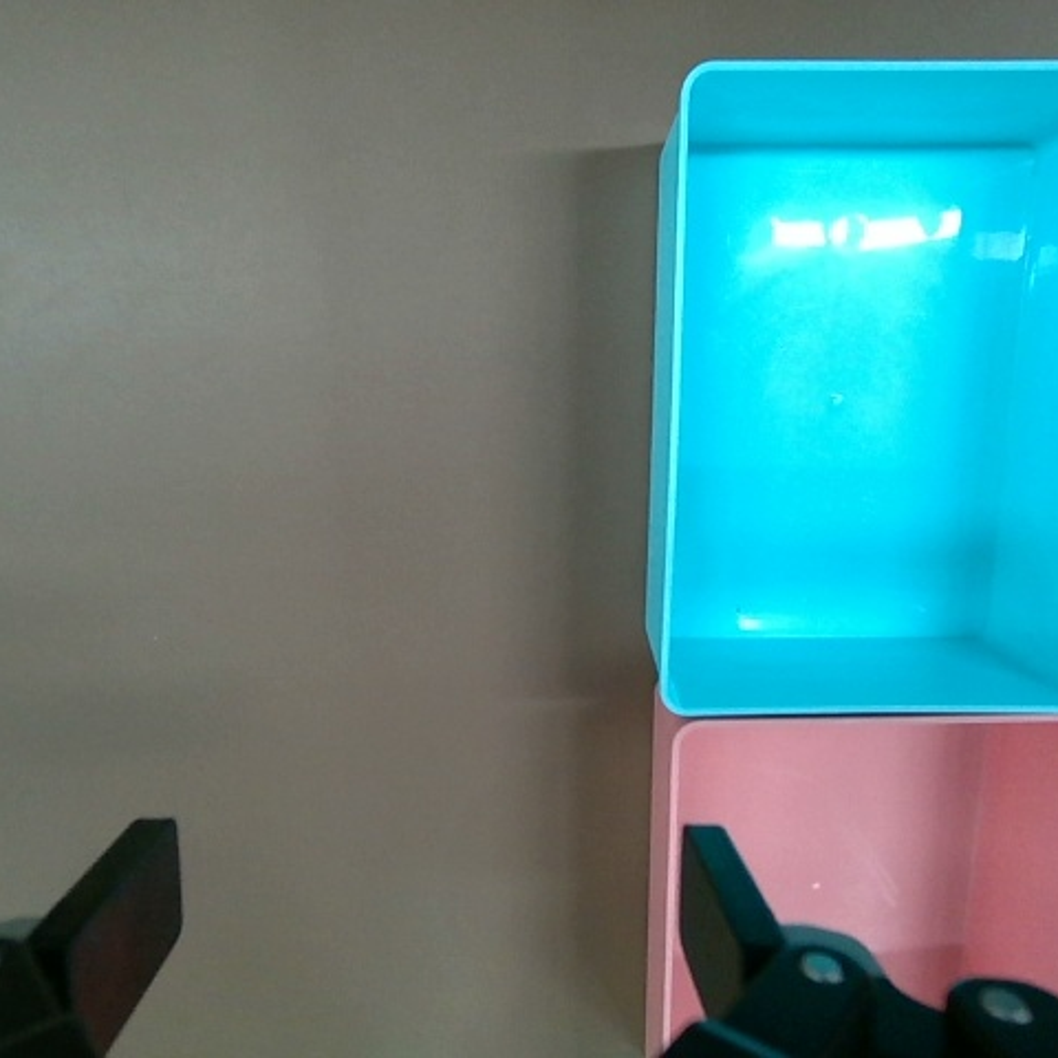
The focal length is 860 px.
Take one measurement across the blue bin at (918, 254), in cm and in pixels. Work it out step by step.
True span ≈ 31.9 cm
Edge pixels: (909, 711), (929, 63)
Span in pixels = √((929 − 909)² + (711 − 63)²) = 648 px
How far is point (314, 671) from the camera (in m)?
0.546
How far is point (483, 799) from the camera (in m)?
0.563
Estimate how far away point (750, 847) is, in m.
0.567
